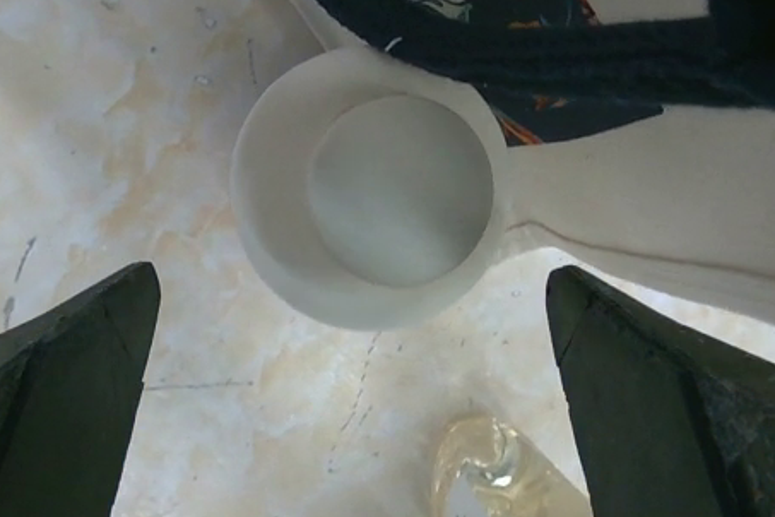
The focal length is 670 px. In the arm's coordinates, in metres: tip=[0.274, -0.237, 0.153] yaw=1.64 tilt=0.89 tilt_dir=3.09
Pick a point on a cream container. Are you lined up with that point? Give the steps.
Cream container: at (366, 189)
Where the gripper would land if lowered vertically: (353, 283)
Gap right in the picture ~ 0.001 m
Gap up in the picture ~ 0.021 m
Picture right, in the arm's axes = (cos(yaw), sin(yaw)) = (cos(1.64), sin(1.64)) = (-0.069, 0.998)
Picture up, in the arm's axes = (-sin(yaw), cos(yaw)) = (-0.998, -0.069)
Move = gap right * picture right + gap up * picture up = 0.001 * (-0.069, 0.998) + 0.021 * (-0.998, -0.069) = (-0.021, 0.000) m
Goal = tip + move = (0.274, -0.237) + (-0.021, 0.000) = (0.253, -0.237) m
Distance to move = sqrt((-0.021)**2 + 0.000**2) = 0.021 m
Lined up (within 0.02 m)? 0.021 >= 0.02, so no
